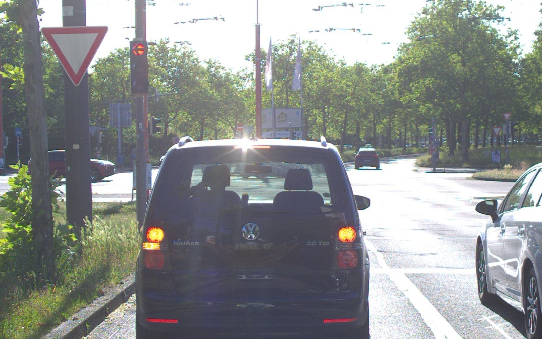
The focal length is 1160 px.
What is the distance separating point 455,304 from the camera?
11.7m

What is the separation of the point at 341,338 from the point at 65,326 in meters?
2.47

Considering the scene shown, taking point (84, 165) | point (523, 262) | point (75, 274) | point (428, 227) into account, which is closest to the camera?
point (523, 262)

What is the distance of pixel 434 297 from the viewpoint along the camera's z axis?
12307 mm

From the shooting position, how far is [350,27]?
36504 mm

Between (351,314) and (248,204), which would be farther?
(248,204)

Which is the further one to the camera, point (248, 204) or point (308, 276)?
point (248, 204)

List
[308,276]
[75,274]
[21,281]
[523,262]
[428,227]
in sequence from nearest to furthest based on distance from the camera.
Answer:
[308,276]
[523,262]
[21,281]
[75,274]
[428,227]

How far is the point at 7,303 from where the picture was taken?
9.70 meters

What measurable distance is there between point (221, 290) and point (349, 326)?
916 mm

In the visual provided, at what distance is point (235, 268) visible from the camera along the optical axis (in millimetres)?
8071

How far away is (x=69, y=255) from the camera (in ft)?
41.7

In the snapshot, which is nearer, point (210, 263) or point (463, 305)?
point (210, 263)

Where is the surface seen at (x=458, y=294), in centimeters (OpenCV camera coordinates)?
(204, 135, 1259)

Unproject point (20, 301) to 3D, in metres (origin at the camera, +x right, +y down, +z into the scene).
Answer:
(-2.17, 1.14, 10.12)

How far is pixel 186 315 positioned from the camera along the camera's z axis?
26.2 ft

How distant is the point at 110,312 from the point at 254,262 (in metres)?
2.91

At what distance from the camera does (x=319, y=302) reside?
7937 millimetres

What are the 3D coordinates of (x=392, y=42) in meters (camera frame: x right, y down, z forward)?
(4.28, -4.42, 40.64)

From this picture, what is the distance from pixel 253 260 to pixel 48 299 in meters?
3.08

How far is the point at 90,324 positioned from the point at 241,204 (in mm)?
1594

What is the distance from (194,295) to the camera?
7.98 meters

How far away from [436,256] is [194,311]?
975cm
